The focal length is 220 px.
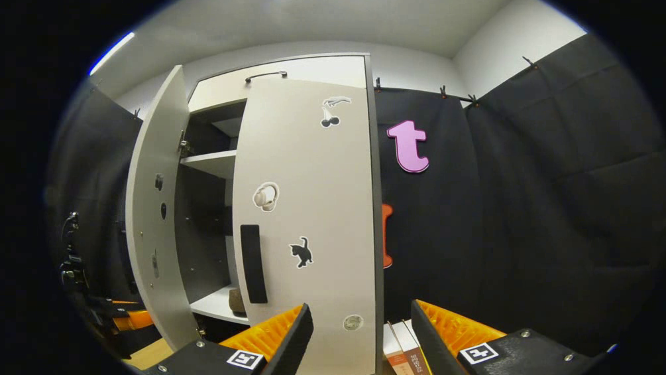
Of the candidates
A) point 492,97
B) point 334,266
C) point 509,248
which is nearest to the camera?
point 334,266

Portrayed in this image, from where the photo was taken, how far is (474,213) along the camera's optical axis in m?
0.806

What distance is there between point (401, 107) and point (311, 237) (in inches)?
35.94

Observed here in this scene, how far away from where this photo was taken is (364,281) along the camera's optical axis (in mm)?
372

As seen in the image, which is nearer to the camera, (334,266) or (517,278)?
(334,266)

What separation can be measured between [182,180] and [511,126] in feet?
4.285

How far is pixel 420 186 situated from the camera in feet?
2.797

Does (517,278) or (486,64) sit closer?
(517,278)

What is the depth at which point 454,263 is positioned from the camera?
75.6 centimetres

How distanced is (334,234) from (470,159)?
2.863 ft

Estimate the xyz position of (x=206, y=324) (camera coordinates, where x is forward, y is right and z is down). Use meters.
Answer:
(0.442, -0.422, 0.464)

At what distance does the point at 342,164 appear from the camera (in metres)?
0.413

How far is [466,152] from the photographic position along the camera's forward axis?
34.93 inches

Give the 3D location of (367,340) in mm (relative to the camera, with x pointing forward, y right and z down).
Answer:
(344, 65, 374)

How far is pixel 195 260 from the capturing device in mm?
516

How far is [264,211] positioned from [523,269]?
96.8 cm

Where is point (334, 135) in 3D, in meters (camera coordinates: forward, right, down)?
(0.426, 0.002, -0.123)

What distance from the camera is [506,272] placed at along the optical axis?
0.619 metres

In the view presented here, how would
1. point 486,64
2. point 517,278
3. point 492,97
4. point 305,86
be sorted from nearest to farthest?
point 305,86 → point 517,278 → point 492,97 → point 486,64

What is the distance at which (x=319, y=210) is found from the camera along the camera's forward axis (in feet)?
1.278

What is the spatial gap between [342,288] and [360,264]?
0.064 metres

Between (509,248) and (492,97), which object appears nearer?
(509,248)

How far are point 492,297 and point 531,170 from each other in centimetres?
67.8
